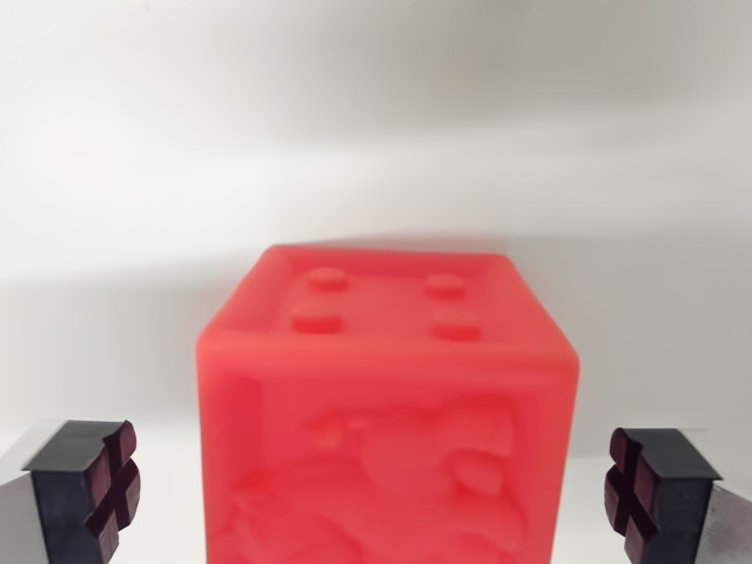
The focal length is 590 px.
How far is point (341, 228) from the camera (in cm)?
13.2
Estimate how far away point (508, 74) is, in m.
0.123
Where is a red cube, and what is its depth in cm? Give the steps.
Location: (388, 393)
Endpoints: (201, 405), (572, 405)
Size in the image = 572 − 201 = 371 px
Actual size ≈ 5.3 cm
Depth = focal length × actual size ÷ size in the image = 590 × 5.3 ÷ 371 = 8.4 cm
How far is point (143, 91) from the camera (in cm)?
12.4
